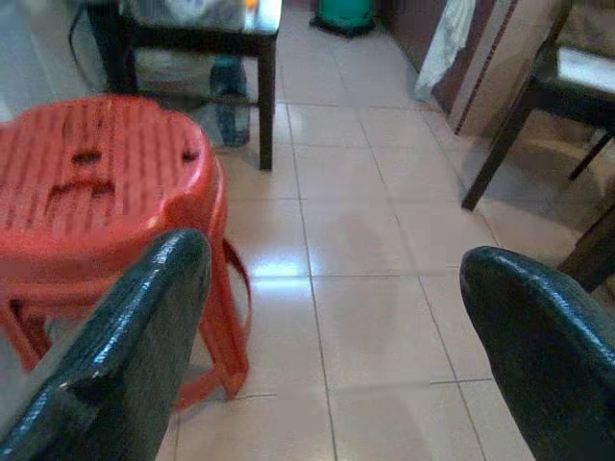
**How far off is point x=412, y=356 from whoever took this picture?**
Measured from the camera, point x=412, y=356 is 83.8 cm away.

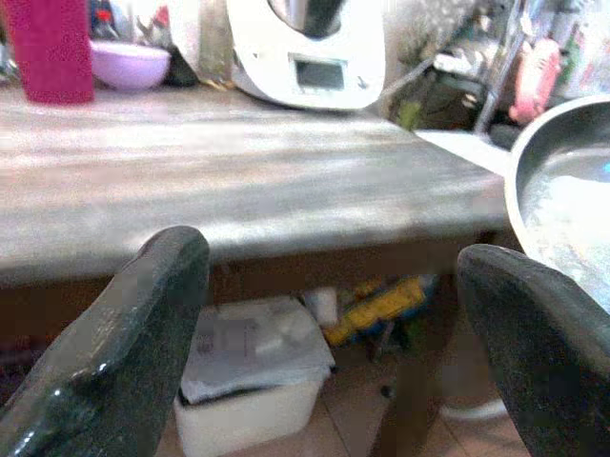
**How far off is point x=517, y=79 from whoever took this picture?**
Measured from the camera, point x=517, y=79 is 72.9 cm away.

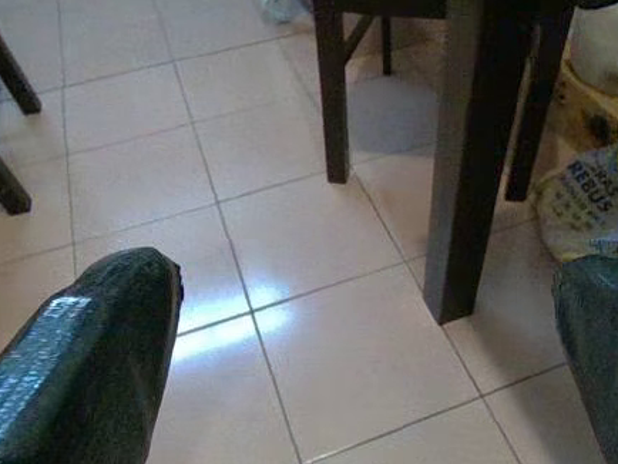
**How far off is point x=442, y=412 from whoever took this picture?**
Measured from the camera, point x=442, y=412 is 80.1 cm away.

